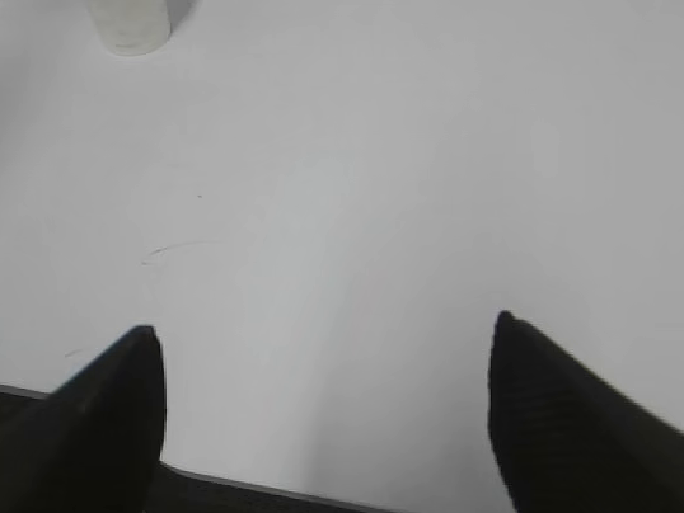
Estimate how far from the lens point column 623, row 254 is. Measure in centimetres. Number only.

38.3

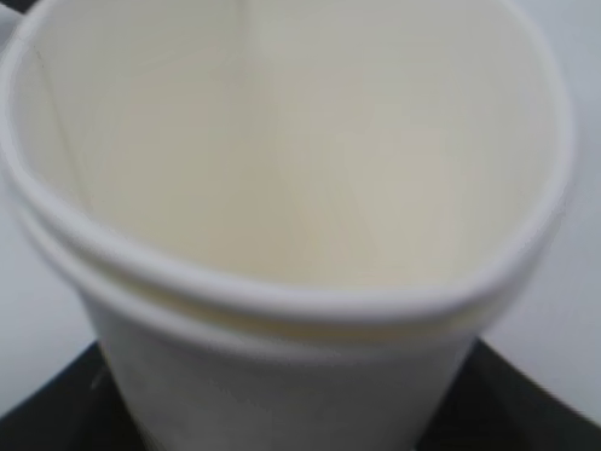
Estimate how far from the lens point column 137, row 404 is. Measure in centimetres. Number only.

9.1

